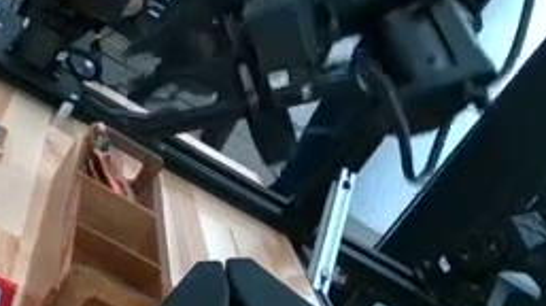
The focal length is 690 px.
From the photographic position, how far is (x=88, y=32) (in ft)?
2.355

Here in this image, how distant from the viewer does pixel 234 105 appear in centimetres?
48.3

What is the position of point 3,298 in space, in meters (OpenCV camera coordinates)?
(-0.156, 0.084, 0.377)

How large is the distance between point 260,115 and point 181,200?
277mm

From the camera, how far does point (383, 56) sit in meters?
0.450

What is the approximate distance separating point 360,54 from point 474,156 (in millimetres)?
1960

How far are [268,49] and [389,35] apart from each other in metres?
0.079

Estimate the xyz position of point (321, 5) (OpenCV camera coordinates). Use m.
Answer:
(0.029, -0.095, 0.455)

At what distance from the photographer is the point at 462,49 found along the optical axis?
44.2 cm

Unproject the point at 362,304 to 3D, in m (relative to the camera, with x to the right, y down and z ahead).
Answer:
(0.110, 0.195, 0.901)

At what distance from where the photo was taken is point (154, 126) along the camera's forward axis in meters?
0.770

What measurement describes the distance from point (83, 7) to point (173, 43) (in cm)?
24.3

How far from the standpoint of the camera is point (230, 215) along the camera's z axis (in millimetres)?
781

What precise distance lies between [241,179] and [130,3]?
0.265 metres

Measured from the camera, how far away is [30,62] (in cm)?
71.4

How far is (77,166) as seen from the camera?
1.605ft

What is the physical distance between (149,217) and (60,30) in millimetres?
304

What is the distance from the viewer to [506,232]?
36.80 inches
